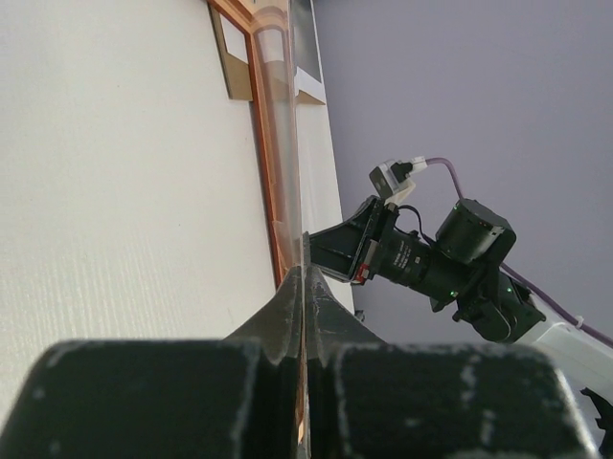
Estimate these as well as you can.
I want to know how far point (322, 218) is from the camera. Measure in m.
roughly 0.601 meters

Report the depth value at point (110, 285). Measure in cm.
roughly 18.6 centimeters

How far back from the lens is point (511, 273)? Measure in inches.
roughly 18.4 inches

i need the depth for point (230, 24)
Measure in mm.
roughly 352 millimeters

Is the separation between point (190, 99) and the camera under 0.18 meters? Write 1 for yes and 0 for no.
0

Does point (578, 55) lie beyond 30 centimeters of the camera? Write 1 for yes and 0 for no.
1

